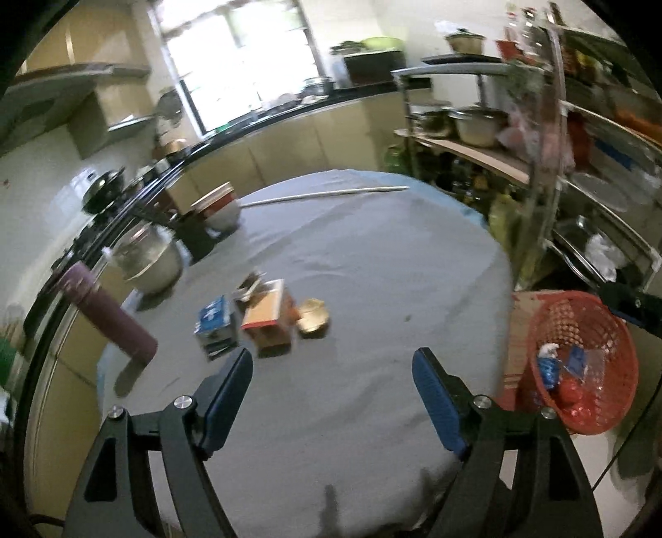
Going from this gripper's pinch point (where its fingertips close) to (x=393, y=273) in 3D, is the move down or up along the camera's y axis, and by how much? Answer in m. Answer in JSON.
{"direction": "up", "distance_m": 0.050}

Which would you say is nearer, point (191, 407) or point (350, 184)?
point (191, 407)

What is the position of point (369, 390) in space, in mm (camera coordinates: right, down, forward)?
(41, 113, 251)

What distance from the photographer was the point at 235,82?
1481 mm

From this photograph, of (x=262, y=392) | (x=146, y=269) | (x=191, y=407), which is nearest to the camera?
(x=191, y=407)

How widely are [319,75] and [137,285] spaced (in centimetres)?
210.9

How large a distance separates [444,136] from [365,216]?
0.641 meters

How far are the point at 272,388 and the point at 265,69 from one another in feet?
7.431

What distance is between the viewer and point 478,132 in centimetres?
62.1

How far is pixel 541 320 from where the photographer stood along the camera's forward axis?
29.5cm

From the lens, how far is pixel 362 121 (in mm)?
1367

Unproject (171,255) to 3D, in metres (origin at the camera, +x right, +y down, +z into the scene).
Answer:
(-0.377, -0.068, 0.514)

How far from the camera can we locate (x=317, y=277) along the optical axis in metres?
0.397

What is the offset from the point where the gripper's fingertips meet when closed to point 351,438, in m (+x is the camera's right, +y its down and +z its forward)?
(0.020, 0.119, 0.089)

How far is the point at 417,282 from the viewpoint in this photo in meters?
0.334

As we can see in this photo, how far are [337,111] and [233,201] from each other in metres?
1.164

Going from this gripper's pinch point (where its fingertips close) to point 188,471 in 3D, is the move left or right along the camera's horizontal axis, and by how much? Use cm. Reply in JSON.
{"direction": "left", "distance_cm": 3.7}

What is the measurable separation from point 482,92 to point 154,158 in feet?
7.364

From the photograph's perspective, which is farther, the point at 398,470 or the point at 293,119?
the point at 293,119

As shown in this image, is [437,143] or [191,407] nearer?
[191,407]

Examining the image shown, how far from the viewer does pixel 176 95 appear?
1349 mm

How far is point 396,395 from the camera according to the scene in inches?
9.38

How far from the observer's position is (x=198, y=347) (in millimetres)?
362

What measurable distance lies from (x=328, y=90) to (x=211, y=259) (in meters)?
1.669

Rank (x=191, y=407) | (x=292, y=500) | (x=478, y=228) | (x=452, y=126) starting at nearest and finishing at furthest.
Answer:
(x=191, y=407), (x=292, y=500), (x=478, y=228), (x=452, y=126)

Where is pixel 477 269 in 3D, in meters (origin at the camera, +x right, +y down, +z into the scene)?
(0.203, -0.020, 0.310)

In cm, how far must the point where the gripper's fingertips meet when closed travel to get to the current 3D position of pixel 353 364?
16.1
